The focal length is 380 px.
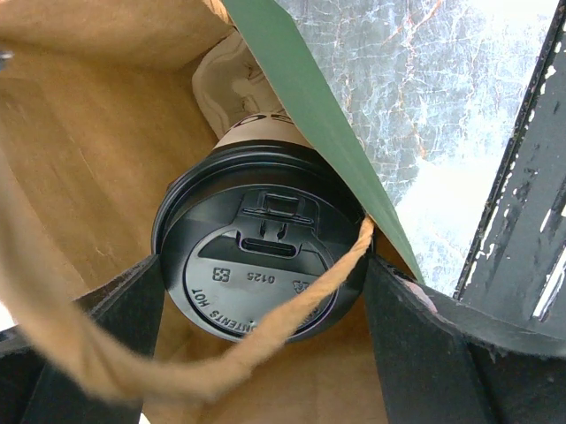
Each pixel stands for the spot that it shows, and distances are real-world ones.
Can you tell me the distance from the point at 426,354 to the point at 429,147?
29.0cm

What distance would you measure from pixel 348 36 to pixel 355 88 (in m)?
0.04

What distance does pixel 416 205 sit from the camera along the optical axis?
36.6 cm

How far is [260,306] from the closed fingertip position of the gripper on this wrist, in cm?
1.9

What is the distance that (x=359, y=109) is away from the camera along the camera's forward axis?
1.166 feet

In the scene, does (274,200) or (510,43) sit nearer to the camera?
(274,200)

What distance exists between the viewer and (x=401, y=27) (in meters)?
0.32

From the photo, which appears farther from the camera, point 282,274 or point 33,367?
point 282,274

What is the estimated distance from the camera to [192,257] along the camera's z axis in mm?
138

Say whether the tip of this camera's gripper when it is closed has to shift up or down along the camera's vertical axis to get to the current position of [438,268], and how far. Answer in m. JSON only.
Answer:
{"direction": "down", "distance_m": 0.036}

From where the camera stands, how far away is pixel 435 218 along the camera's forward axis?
1.190ft

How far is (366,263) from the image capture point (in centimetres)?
13.9

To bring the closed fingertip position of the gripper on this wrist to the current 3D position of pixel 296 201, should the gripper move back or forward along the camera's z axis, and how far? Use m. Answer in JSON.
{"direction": "back", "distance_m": 0.022}

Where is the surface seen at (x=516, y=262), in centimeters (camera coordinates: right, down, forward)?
(20.9, 4.6, 34.9)

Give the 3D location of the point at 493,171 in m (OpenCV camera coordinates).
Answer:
(0.180, -0.034, 0.333)

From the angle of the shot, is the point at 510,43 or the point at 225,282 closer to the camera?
the point at 225,282

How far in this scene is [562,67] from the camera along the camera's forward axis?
0.29m

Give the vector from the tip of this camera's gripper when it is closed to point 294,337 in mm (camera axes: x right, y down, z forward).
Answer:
(12, 32, 6)

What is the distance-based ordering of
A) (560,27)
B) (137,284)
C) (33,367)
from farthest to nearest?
1. (560,27)
2. (137,284)
3. (33,367)

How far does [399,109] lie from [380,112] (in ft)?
0.05

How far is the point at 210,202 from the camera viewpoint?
0.13 m

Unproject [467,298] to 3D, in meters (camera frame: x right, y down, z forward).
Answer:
(0.179, 0.084, 0.376)

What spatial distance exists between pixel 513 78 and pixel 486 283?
0.18 meters

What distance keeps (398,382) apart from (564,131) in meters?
0.30

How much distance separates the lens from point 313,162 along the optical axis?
0.13 meters

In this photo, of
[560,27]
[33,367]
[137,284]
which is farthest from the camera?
[560,27]

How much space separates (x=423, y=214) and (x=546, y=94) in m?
0.13
